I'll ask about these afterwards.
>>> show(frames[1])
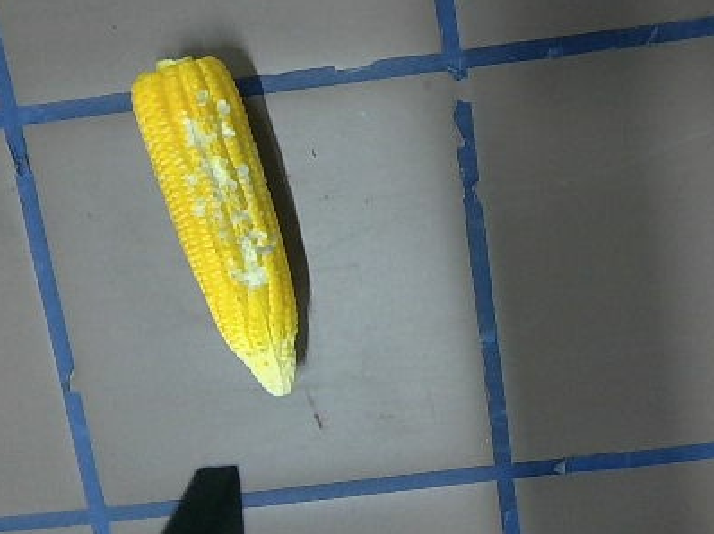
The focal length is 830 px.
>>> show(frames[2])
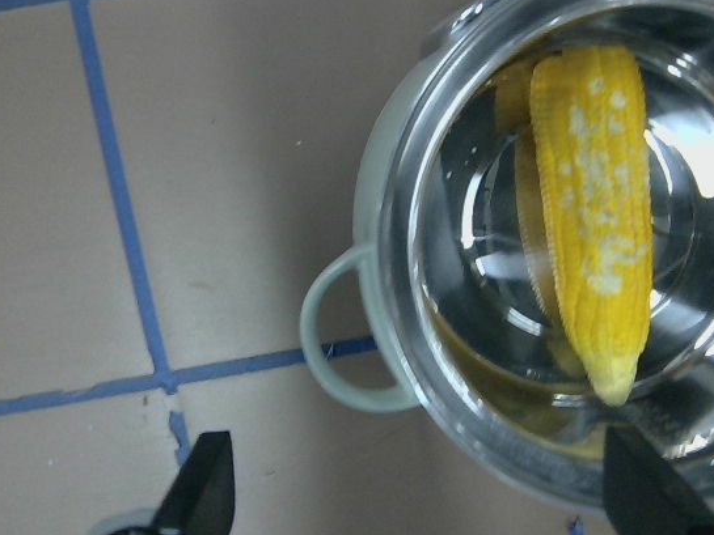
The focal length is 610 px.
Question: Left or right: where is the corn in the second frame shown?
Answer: Right.

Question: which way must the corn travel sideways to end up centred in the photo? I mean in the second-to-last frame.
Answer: Right.

